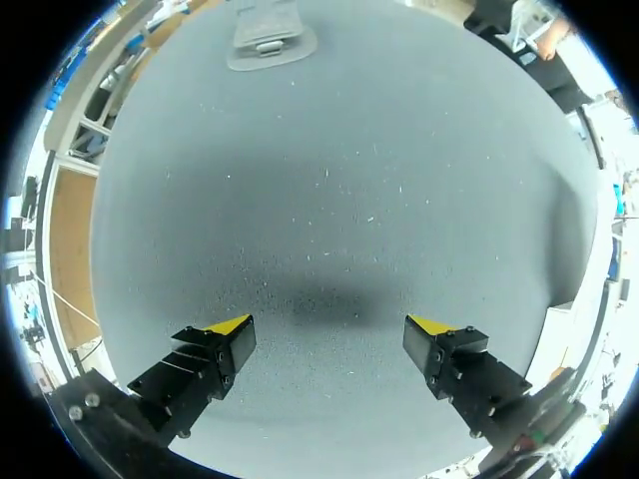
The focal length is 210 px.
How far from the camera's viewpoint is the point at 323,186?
0.406 ft

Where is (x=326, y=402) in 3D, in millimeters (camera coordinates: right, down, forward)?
(-1, 118, 127)

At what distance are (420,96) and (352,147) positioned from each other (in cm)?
8.4

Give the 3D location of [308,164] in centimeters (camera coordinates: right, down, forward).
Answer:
(-1.3, -5.1, 12.3)

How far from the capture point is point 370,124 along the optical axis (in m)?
0.125

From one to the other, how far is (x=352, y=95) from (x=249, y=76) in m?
0.086

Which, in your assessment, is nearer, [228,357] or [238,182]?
[228,357]

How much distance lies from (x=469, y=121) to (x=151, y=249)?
0.284 metres

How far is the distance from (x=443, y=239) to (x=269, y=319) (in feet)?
0.419

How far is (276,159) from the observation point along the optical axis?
12.1 centimetres

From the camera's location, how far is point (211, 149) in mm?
118

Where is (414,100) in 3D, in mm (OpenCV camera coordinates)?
(69, -117, 127)

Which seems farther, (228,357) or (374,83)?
(374,83)

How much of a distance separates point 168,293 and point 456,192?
0.737 feet

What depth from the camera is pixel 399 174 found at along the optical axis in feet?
0.416

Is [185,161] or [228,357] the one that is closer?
[228,357]

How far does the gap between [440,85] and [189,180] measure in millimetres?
224

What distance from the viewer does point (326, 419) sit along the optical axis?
12.8 cm

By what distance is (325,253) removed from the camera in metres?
0.125

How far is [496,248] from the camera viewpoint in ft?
0.440

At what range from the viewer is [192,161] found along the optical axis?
11.7cm
